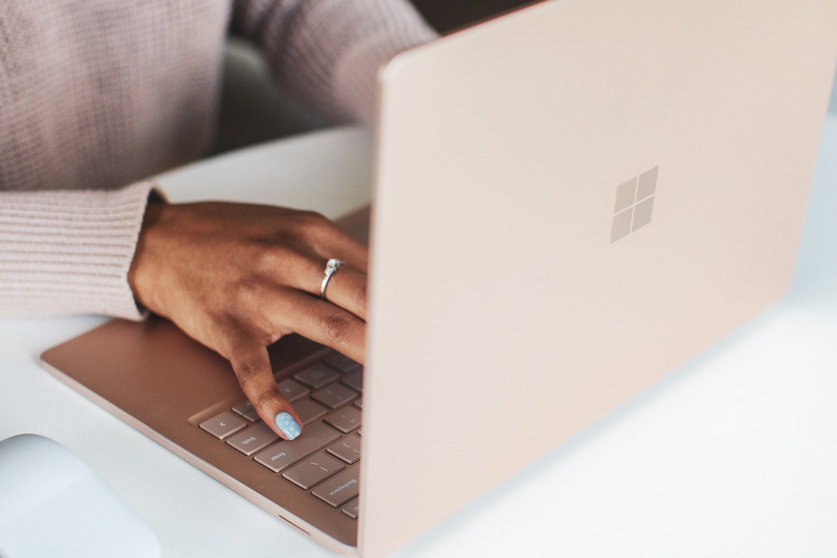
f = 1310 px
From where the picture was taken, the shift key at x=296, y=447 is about 60.0cm away.
